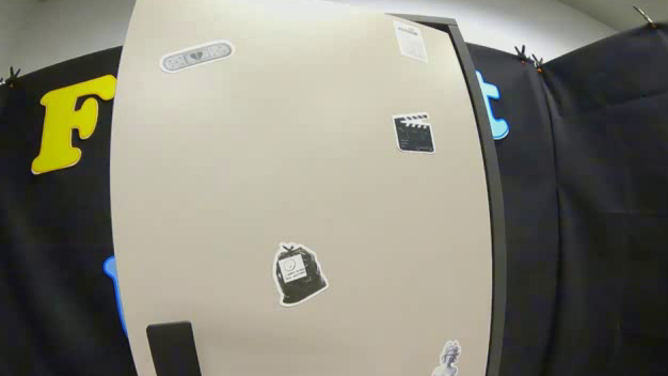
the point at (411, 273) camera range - 286mm
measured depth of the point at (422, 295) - 285mm
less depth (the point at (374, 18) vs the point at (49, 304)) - The point at (374, 18)
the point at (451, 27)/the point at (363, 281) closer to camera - The point at (363, 281)
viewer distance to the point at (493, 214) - 327mm
